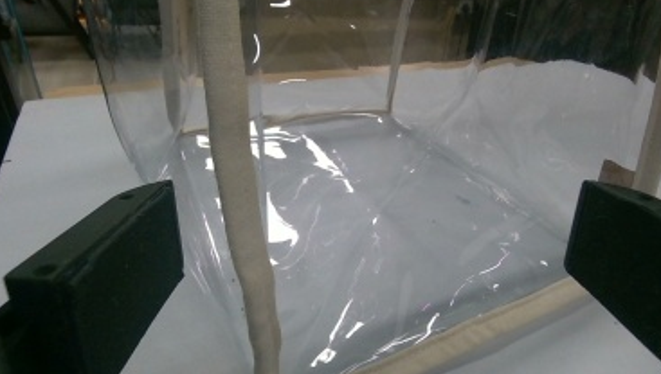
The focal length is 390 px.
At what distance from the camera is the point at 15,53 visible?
1403 millimetres

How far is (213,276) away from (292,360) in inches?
2.46

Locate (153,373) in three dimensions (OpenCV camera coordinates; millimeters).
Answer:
(-70, 74, 154)

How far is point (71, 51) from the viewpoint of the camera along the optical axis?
3.169 m

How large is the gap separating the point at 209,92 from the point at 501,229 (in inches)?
8.17

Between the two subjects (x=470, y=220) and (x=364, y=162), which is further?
(x=364, y=162)

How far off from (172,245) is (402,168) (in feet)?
0.774

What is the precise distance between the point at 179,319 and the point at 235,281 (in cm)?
3.0

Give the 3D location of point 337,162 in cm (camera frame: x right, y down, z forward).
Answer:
(0.6, -1.9, 30.2)

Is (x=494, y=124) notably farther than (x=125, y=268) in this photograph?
Yes

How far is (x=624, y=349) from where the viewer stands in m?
0.170

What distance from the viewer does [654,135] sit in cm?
17.8

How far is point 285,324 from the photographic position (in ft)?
0.573

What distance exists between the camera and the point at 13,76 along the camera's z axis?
50.97 inches

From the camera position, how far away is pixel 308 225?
0.234m

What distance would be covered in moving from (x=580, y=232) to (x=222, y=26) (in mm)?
93

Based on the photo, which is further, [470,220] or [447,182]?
[447,182]

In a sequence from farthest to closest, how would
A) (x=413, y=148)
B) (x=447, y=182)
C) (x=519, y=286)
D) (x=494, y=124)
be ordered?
(x=494, y=124), (x=413, y=148), (x=447, y=182), (x=519, y=286)

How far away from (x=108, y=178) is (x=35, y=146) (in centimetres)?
8.1

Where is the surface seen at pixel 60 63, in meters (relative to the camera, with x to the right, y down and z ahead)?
(-1.976, -0.903, 2.846)

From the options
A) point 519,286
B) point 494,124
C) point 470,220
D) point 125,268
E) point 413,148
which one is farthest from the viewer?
point 494,124

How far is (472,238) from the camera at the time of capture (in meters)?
0.235

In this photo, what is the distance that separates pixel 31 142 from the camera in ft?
0.947
